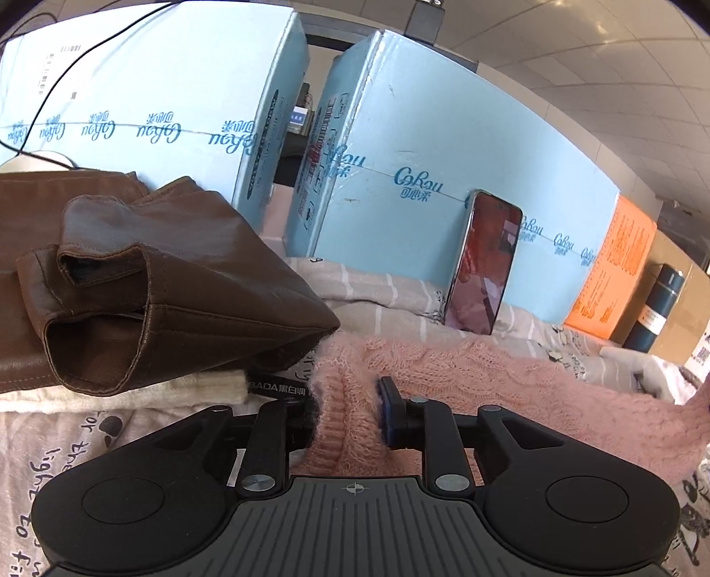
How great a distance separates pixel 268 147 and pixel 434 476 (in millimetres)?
359

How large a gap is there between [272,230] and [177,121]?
10.00 inches

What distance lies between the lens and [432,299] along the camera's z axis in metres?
0.339

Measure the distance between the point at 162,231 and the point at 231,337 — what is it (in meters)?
0.115

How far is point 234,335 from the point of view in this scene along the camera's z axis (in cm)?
12.4

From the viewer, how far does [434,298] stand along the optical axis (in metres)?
0.342

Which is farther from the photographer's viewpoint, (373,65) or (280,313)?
(373,65)

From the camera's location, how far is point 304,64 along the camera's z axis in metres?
0.330

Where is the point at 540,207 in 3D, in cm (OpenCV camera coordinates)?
(23.3, -12.3, 36.1)

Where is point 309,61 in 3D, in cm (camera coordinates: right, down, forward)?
(-6.3, -32.1, 34.8)

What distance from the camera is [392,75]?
0.802 ft

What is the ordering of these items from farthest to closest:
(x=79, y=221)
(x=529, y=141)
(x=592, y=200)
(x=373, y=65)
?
(x=592, y=200)
(x=529, y=141)
(x=373, y=65)
(x=79, y=221)

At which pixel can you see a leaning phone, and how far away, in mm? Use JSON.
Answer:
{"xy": [484, 266], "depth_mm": 339}

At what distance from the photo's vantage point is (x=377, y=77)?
0.242 meters

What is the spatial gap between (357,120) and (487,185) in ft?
0.521

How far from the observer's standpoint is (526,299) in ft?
1.406

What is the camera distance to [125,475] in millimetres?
52

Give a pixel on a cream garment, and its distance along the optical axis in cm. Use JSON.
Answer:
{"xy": [177, 390], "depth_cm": 13.9}

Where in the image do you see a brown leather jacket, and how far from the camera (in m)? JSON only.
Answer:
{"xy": [133, 289], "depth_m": 0.137}

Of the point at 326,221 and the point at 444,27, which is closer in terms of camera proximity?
the point at 326,221

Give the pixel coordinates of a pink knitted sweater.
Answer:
(510,382)
